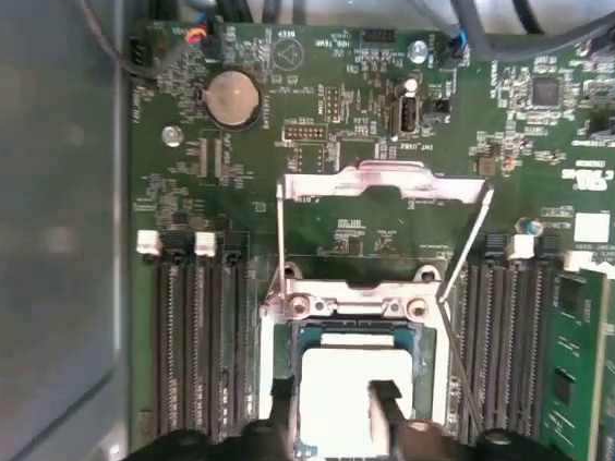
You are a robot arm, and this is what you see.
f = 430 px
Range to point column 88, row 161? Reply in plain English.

The distance from the camera to point column 88, row 161 is 5.7 inches.

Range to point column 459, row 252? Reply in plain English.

The distance from the camera to point column 459, row 252 is 6.7 inches.

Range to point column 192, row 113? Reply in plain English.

The distance from the camera to point column 192, row 113 is 6.7 inches.

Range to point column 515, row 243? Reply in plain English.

The distance from the camera to point column 515, row 243 is 6.1 inches.

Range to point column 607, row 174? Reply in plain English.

The distance from the camera to point column 607, row 174 is 6.8 inches.

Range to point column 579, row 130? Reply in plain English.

The distance from the camera to point column 579, row 130 is 6.8 inches.

